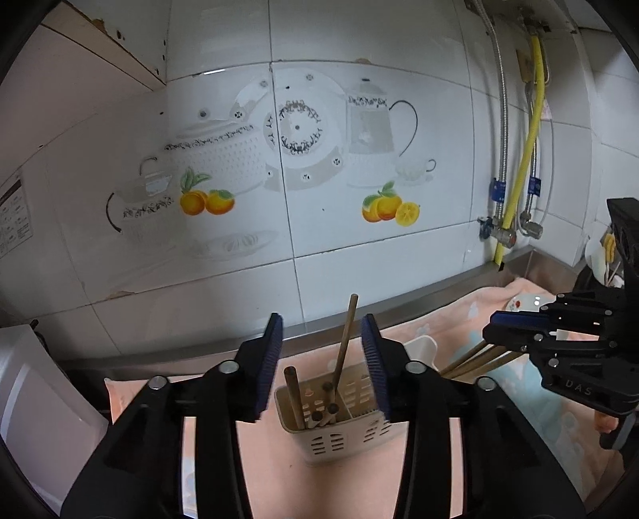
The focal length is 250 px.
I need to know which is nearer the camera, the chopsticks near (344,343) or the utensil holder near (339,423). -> the utensil holder
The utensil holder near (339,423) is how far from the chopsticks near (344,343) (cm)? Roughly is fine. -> around 8 cm
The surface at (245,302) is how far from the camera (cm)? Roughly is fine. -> around 32 cm
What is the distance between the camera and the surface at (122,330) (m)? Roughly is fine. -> around 0.28 m
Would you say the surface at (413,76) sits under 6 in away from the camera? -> no
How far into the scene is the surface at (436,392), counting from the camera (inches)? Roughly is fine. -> around 3 in
